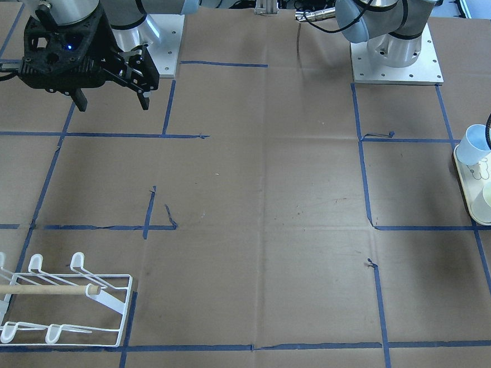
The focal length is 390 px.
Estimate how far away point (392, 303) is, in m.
0.786
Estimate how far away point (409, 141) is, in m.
0.986
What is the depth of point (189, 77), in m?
1.050
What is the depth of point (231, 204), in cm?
87.4
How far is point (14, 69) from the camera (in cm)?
41.7
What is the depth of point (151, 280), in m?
0.788
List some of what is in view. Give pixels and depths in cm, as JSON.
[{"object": "cream plastic tray", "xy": [473, 178], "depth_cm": 94.3}, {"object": "white wire cup rack", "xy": [38, 308], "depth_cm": 74.7}]
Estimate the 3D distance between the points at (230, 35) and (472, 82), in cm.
71.0
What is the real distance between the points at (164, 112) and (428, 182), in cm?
68.1
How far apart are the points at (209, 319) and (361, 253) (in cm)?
33.7
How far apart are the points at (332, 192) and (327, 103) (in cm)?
26.3
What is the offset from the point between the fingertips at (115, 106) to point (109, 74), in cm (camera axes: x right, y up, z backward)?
2.7, 2.9, 7.8
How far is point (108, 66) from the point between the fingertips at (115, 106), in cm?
9.2
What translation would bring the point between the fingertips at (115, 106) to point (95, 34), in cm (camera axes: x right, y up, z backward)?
3.9, 6.1, 13.7
